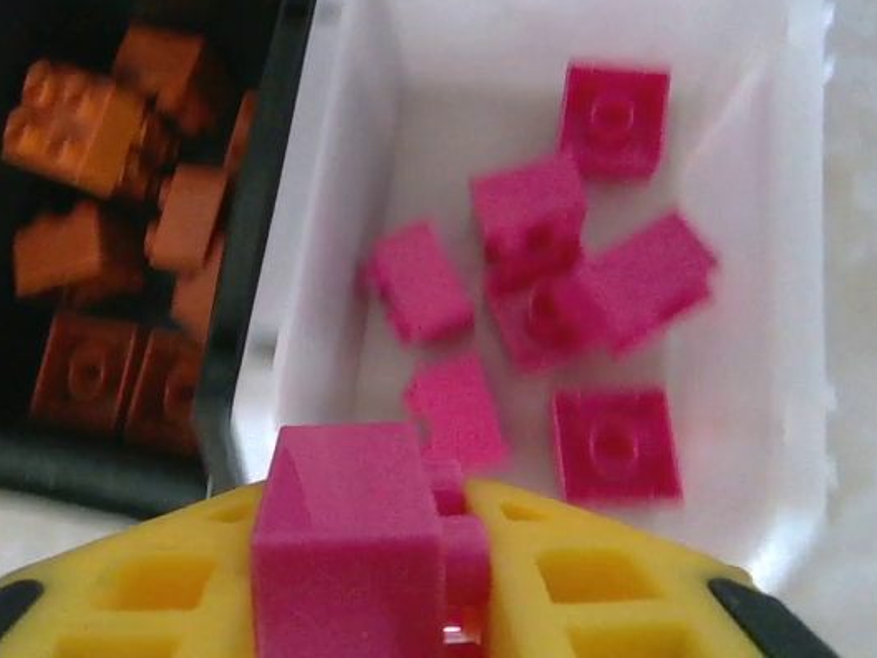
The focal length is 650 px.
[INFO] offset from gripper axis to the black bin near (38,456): 3.9 inches to the left, 2.4 inches down
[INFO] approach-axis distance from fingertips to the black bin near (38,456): 3.2 inches
